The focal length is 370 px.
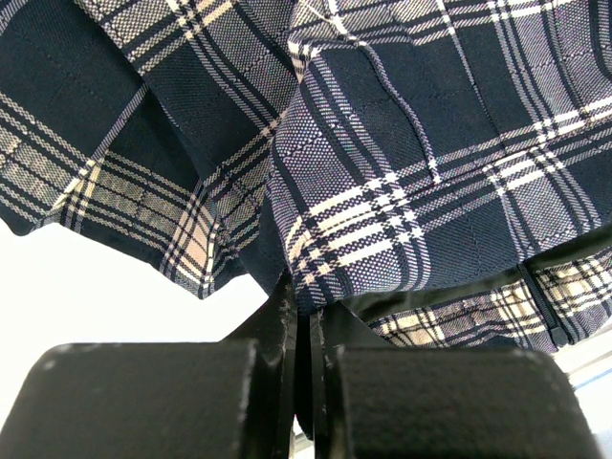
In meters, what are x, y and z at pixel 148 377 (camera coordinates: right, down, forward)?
(-0.014, 0.013, 0.033)

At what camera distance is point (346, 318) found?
9.2cm

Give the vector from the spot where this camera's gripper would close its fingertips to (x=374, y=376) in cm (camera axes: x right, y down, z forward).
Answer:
(0.8, -0.5, -11.7)

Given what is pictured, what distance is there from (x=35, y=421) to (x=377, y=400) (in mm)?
28

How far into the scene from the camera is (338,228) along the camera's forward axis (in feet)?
0.511

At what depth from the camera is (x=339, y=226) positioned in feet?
0.512

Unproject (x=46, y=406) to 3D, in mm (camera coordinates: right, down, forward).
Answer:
(-21, 15, 31)

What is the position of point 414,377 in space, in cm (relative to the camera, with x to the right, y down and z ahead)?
(1.0, 1.3, 3.2)

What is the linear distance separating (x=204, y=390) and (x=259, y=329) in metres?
0.056

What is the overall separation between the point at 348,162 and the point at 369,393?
13.9 cm

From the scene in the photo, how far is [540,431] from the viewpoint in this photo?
0.029 m

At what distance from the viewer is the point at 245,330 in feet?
0.285

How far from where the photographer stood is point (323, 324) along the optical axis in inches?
3.50

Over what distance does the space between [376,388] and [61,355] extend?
0.095 feet

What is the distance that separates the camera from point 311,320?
0.305ft

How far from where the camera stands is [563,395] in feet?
0.103

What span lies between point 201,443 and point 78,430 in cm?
1.0

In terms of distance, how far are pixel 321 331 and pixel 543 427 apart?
58mm

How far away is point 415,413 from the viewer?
0.030 meters

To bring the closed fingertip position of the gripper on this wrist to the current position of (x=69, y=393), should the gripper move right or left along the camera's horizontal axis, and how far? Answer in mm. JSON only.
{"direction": "left", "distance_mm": 18}

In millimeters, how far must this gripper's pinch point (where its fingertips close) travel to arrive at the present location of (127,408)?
119
